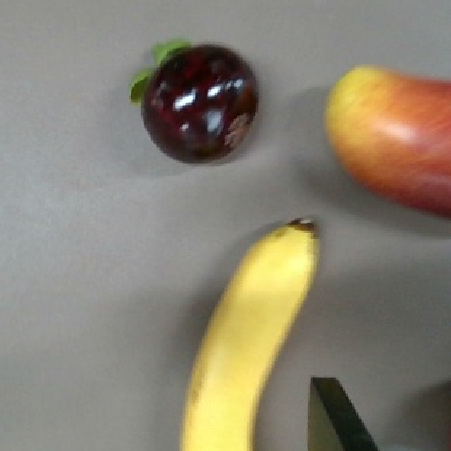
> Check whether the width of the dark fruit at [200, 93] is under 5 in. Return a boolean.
True
